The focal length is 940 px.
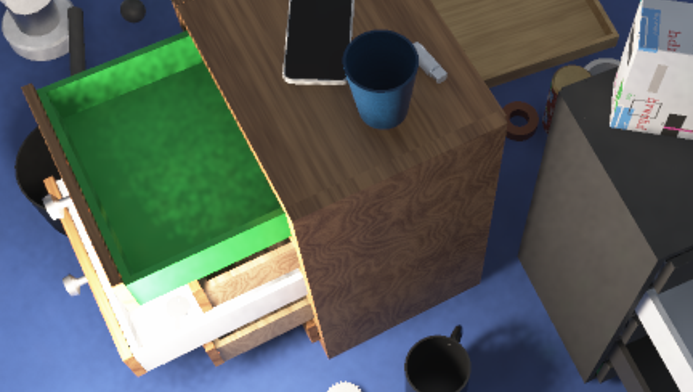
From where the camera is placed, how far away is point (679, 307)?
1.068 m

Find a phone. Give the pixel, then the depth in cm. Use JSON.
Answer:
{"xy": [318, 28], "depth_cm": 105.2}

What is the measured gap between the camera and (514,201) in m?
1.450

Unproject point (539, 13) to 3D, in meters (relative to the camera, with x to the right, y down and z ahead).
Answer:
(0.331, -0.312, 1.608)

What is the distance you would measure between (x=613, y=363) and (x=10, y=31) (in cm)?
107.7

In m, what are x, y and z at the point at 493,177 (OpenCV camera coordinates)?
(0.171, -0.022, 1.092)

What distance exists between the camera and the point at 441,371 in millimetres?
1328

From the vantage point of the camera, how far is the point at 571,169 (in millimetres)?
1058

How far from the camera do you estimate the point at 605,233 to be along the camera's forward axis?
1.027 meters

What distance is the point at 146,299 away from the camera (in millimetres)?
1012

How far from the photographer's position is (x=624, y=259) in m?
0.999

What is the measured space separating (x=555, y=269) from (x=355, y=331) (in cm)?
29.0

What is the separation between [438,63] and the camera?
103.2cm
